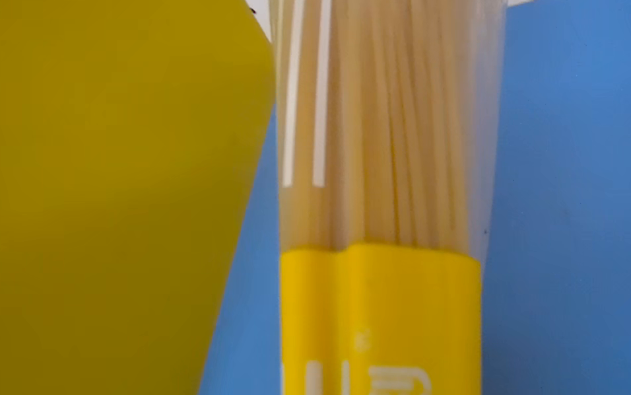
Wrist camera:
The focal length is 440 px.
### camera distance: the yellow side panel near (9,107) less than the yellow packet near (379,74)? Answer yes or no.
no

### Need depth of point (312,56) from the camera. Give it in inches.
Depth: 3.2 inches.

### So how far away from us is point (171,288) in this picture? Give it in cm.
The camera is 16.8 centimetres from point (171,288).

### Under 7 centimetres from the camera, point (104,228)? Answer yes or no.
no

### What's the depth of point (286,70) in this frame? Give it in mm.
86 millimetres or so.

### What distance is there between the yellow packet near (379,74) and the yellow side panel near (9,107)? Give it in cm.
Somewhere around 10.1 centimetres.

